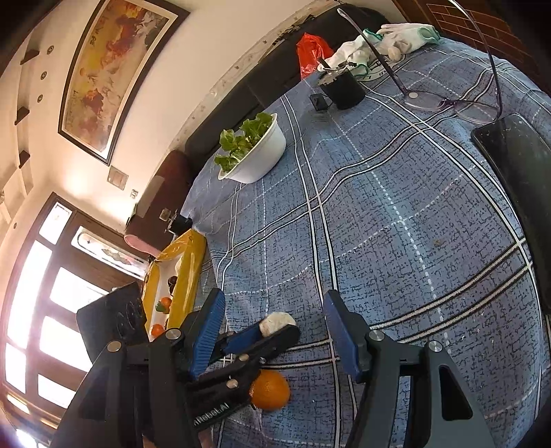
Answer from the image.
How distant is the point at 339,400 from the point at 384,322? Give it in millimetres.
about 66 millimetres

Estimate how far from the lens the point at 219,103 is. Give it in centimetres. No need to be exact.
about 139 centimetres

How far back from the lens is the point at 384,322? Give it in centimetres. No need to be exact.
about 12 centimetres

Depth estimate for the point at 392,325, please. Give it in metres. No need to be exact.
about 0.12 metres

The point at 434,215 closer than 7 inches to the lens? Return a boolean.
true

